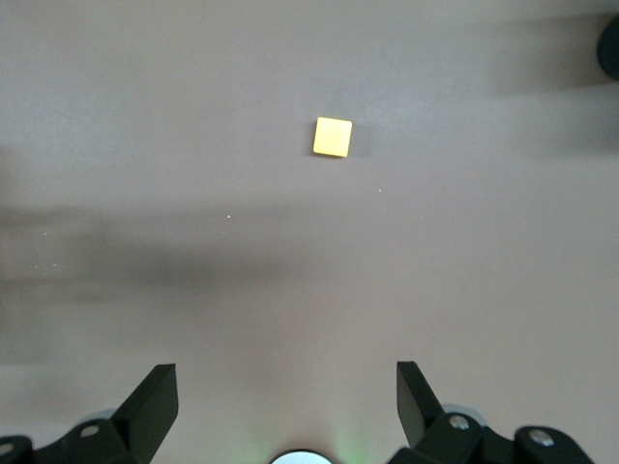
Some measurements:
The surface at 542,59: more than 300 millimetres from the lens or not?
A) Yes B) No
A

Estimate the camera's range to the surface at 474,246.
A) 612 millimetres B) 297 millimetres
A

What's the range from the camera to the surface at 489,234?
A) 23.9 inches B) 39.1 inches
A

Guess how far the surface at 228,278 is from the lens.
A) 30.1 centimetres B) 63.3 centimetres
B

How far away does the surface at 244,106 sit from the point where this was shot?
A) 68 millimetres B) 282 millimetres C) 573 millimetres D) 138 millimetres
C

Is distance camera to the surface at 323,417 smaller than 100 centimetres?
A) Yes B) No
A

